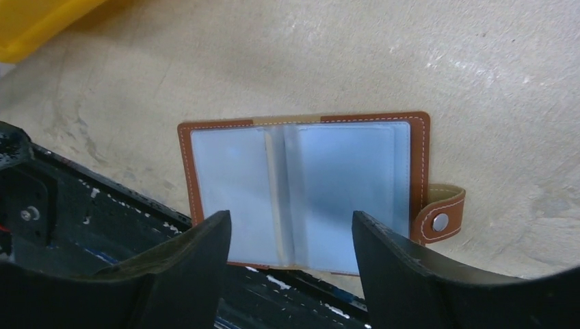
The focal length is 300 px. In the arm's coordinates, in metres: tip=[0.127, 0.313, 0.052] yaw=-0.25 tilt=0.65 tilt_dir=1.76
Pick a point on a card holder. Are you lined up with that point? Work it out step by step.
Card holder: at (293, 171)
Where the gripper would land if it went straight down: (310, 199)
Gap right in the image: about -0.011 m
Gap up in the image: about 0.017 m
Image right, in the arm's axes = (cos(yaw), sin(yaw)) = (cos(-0.25), sin(-0.25)) = (0.969, -0.247)
Image up, in the arm's axes = (-sin(yaw), cos(yaw)) = (0.247, 0.969)
Move = gap right * image right + gap up * image up = -0.011 * (0.969, -0.247) + 0.017 * (0.247, 0.969) = (-0.006, 0.019) m
Goal = tip + move = (0.127, 0.313) + (-0.006, 0.019) = (0.121, 0.332) m
Distance to move = sqrt((-0.006)^2 + 0.019^2) = 0.01992 m
Lined up (within 0.02 m)? 0.01992 < 0.02, so yes
